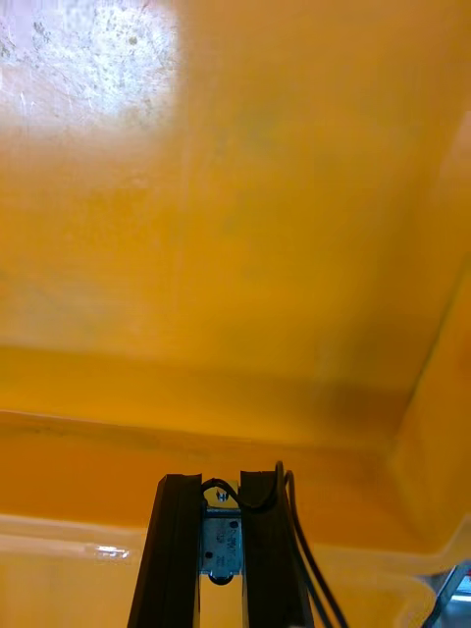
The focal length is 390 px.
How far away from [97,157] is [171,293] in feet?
0.250

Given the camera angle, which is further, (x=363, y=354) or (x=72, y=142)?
(x=363, y=354)

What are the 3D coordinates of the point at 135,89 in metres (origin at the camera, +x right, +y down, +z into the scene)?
(-0.040, -0.095, 0.169)

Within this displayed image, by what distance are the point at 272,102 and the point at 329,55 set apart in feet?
0.098

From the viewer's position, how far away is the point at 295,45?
0.163m

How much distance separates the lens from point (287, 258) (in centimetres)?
20.1

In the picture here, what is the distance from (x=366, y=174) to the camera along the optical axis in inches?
7.24

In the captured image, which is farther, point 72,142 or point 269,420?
point 269,420

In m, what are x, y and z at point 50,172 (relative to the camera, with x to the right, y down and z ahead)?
(-0.084, -0.063, 0.183)

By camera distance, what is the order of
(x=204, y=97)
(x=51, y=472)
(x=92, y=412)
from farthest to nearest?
(x=92, y=412), (x=51, y=472), (x=204, y=97)

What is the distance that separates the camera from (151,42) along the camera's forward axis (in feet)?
0.531

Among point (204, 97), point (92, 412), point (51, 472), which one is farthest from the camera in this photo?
point (92, 412)

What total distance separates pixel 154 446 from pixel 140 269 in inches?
4.46

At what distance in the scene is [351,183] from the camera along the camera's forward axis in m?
0.186

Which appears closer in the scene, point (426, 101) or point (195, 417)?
point (426, 101)

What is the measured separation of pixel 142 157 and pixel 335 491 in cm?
21.4

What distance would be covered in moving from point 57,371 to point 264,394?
0.126m

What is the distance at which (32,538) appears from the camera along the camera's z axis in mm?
196

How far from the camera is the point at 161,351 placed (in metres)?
0.225

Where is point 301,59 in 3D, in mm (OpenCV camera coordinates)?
(33, -106, 165)

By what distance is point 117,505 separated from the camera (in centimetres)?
20.3

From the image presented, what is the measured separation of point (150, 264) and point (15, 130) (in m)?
0.087

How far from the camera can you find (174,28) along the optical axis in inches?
6.30
